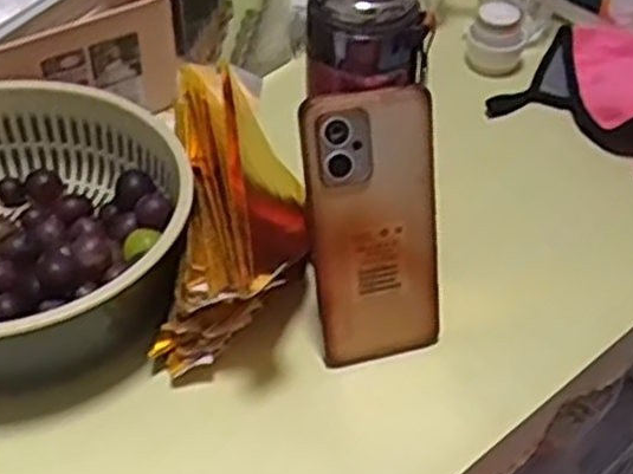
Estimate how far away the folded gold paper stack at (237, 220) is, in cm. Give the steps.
Endpoints: (221, 65), (186, 373)
Real span ≈ 19.9 cm
Span in pixels = sqrt((221 - 186)^2 + (373 - 65)^2) = 310 px
Focal length ≈ 860 px
Depth = focal length * real span / span in pixels = 860 * 19.9 / 310 = 55.2 cm
